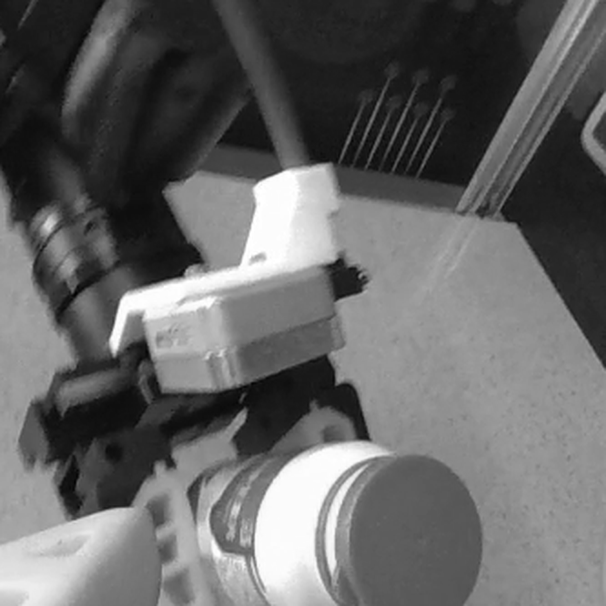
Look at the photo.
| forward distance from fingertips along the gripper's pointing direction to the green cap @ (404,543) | 48 mm |
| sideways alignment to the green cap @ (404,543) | 6 mm to the right |
